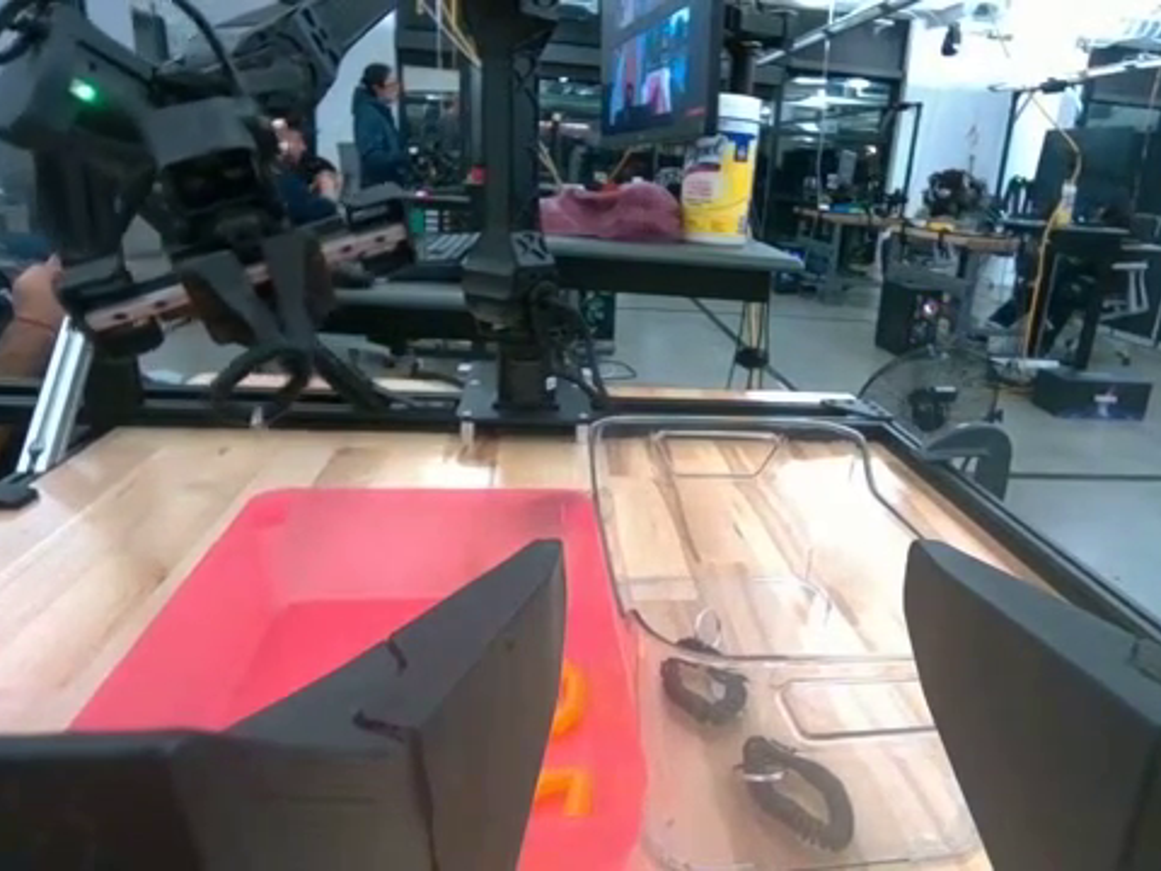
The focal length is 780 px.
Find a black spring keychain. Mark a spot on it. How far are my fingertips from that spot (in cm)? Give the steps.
Where the fingertips would meet: pixel (742, 573), depth ≈ 10.9 cm
Black spring keychain: pixel (767, 763), depth ≈ 35.8 cm
Ahead = object depth − fingertip depth = 35.8 − 10.9 = 24.9 cm
Right of the fingertips ≈ 3.6 cm
Down from the fingertips ≈ 13.0 cm
Straight-line distance = √(ahead² + right² + down²) = √(24.9² + 3.6² + 13.0²) = 28.3 cm
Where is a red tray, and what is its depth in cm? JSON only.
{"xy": [332, 560], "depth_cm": 44.3}
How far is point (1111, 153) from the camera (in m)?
4.61
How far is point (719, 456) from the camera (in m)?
0.74
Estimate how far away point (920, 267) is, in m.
4.46
